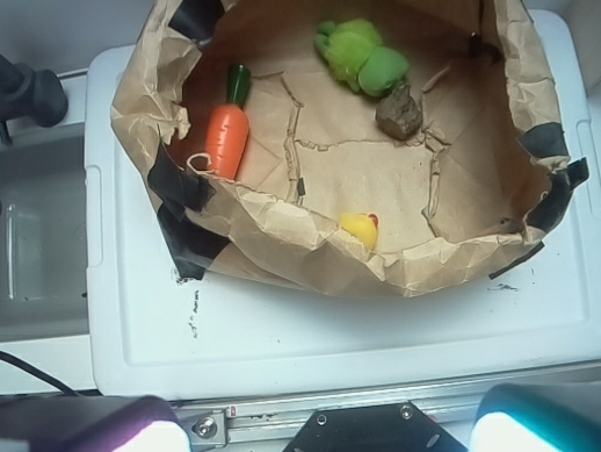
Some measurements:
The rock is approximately 3 centimeters in width.
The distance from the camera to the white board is 29 centimeters.
